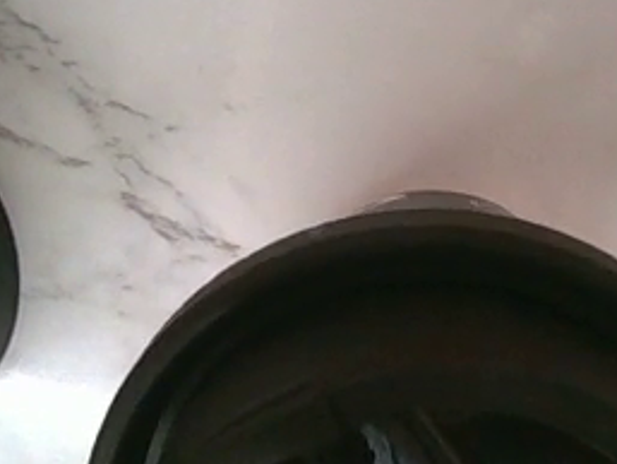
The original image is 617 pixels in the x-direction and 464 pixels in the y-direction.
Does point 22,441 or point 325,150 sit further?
point 22,441

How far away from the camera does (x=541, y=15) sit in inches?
8.05

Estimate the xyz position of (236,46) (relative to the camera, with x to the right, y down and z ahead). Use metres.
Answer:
(-0.015, -0.040, 0.214)

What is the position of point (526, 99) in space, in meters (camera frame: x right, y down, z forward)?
(0.048, -0.029, 0.208)

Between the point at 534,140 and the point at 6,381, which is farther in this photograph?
the point at 6,381

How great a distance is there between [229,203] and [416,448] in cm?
13.1

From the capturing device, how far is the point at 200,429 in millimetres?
104

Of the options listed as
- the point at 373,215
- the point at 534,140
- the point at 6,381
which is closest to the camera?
the point at 373,215

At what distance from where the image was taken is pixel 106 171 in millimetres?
223

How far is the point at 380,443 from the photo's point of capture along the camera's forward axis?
97mm

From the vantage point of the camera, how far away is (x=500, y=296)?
0.107 metres

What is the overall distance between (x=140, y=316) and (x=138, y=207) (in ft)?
0.086

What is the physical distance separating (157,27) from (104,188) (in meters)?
0.038

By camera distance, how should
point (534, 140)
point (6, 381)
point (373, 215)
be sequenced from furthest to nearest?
point (6, 381)
point (534, 140)
point (373, 215)

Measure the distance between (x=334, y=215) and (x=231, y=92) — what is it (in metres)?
0.035

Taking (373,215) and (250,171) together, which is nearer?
(373,215)

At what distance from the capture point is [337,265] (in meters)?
0.109

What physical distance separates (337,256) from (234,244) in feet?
0.381

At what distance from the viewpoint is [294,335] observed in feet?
0.351

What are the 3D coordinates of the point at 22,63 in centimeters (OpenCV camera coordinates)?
(-6.4, -3.7, 22.1)

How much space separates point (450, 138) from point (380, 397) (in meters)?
0.125

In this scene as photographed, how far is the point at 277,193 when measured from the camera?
219 mm

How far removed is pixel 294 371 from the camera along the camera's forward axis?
100mm
